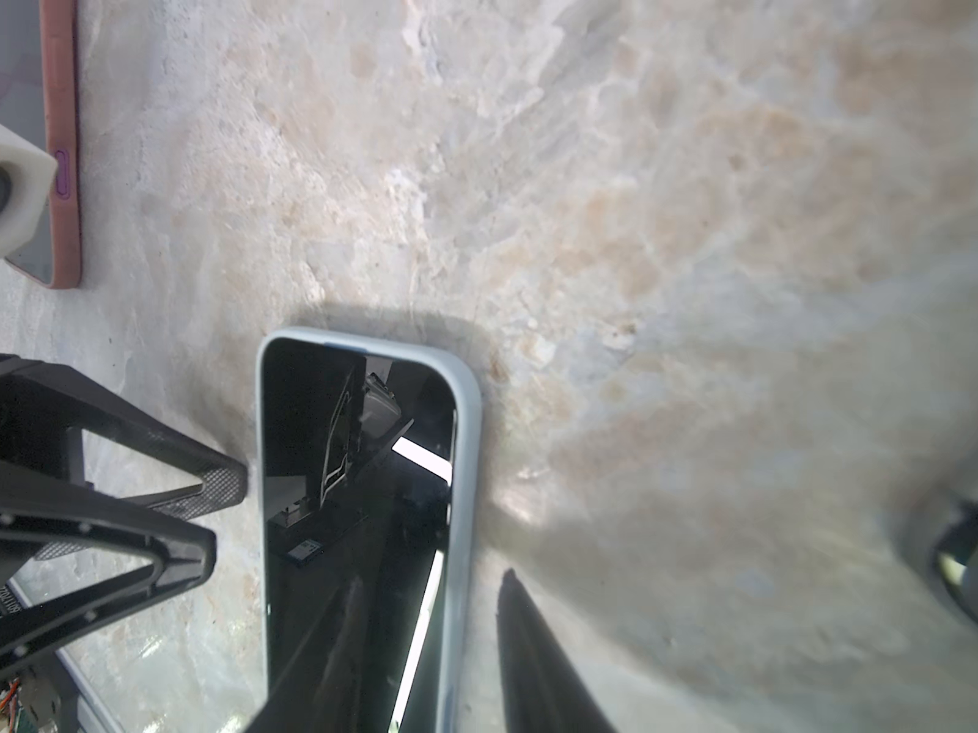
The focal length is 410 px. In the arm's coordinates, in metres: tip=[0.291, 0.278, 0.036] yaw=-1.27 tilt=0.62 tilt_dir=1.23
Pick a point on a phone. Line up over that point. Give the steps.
Phone: pixel (369, 408)
Going straight down, the gripper lands at: (455, 565)
Offset right in the picture ≈ -0.025 m
Offset up in the picture ≈ 0.037 m
Picture right, in the arm's axes = (cos(yaw), sin(yaw)) = (cos(-1.27), sin(-1.27)) = (0.296, -0.955)
Picture up, in the arm's axes = (-sin(yaw), cos(yaw)) = (0.955, 0.296)
Move = offset right × picture right + offset up × picture up = -0.025 × (0.296, -0.955) + 0.037 × (0.955, 0.296) = (0.028, 0.035) m
New position = tip + move = (0.291, 0.278) + (0.028, 0.035) = (0.319, 0.313) m
Length of the move = √(0.028² + 0.035²) = 0.045 m
Lined up already (within 0.02 m)? 0.045 ≥ 0.02, so no
